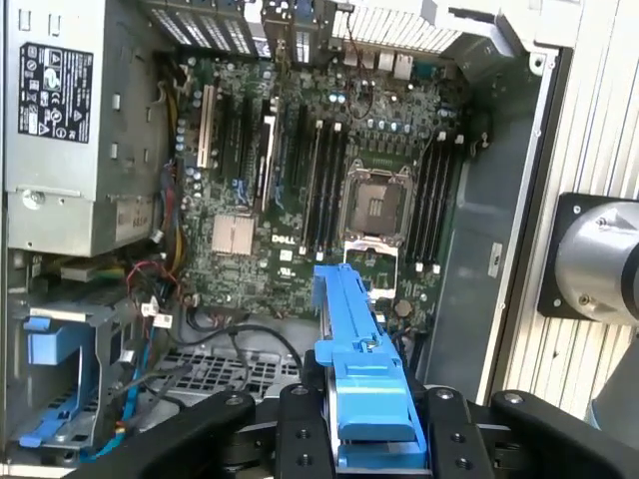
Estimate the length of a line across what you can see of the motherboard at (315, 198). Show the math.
True size ≈ 28.6 cm
Edges: (307, 318), (324, 70)
Apparent size = √((324 - 307)² + (318 - 70)²) = 249 px
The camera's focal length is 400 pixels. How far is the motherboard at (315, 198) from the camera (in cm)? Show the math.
Depth = focal length × true size / apparent size = 400 × 28.6 / 249 = 45.9 cm
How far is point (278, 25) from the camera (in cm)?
32.9
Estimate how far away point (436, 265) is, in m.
0.462
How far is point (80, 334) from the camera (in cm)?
36.1
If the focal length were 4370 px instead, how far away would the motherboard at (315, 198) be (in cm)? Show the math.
Depth = focal length × true size / apparent size = 4370 × 28.6 / 249 = 501.9 cm
